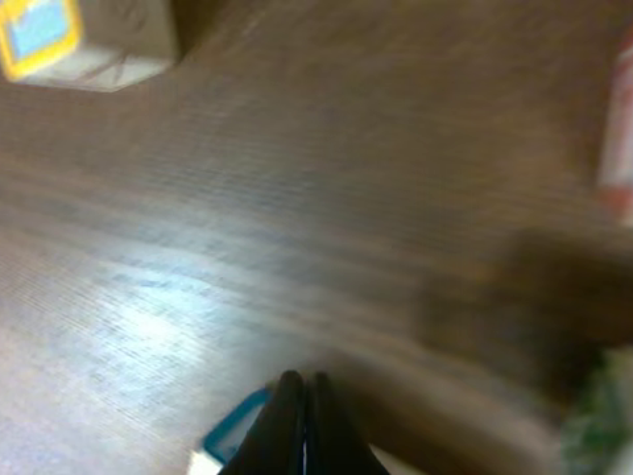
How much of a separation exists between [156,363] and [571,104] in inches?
5.65

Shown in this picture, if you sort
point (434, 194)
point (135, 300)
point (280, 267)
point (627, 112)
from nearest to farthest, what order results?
point (627, 112), point (434, 194), point (280, 267), point (135, 300)

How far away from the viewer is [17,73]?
0.10m

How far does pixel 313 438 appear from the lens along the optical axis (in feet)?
0.21

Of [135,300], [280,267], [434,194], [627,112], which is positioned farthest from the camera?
[135,300]

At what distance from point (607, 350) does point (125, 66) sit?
13.0 centimetres

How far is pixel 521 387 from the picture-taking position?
0.10m

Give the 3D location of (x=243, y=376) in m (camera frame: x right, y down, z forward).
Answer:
(-0.023, 0.044, 0.133)

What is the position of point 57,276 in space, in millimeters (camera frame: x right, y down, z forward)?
(-102, 15, 164)

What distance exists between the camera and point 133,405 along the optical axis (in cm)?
16.1

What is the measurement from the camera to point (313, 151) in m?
0.11

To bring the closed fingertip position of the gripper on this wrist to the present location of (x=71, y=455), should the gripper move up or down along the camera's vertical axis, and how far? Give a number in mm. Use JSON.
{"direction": "down", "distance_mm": 63}

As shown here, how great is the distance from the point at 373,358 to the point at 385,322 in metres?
0.01

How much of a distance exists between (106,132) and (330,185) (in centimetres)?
8.1

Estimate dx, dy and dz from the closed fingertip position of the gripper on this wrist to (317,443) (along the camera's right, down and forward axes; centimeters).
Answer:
(0.3, -0.4, -3.2)

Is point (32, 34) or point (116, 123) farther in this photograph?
point (116, 123)

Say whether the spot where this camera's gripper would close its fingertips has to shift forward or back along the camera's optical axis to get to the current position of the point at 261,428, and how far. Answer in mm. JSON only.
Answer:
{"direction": "back", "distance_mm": 28}

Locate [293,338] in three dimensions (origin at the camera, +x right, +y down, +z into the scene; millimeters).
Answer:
(-7, 29, 122)

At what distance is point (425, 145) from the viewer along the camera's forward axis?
0.314 ft

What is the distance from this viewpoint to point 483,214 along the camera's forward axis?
0.308 feet

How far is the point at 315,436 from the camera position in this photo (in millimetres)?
65

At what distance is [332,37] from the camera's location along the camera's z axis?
99mm

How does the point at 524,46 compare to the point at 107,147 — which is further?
the point at 107,147

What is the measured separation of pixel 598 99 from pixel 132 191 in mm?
126

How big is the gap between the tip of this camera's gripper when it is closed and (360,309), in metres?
0.03

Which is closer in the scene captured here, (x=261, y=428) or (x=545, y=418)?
(x=261, y=428)

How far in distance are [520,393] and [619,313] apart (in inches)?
1.08
